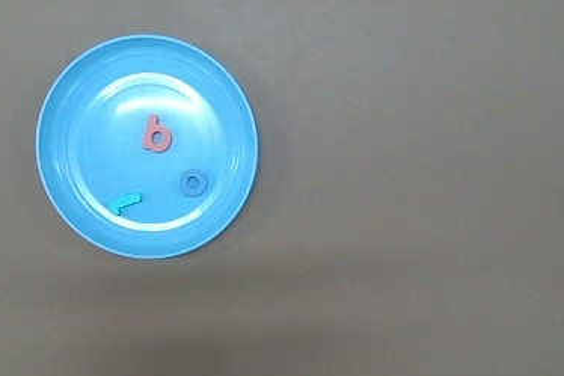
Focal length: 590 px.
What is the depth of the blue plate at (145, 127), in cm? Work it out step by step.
Actual size ≈ 19.7 cm
Edges: (147, 35), (147, 257)
Size in the image = 257 - 35 = 222 px
Depth = focal length · actual size / size in the image = 590 · 19.7 / 222 = 52.4 cm
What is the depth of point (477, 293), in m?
0.563
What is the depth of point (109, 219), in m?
0.544
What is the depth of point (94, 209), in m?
0.542
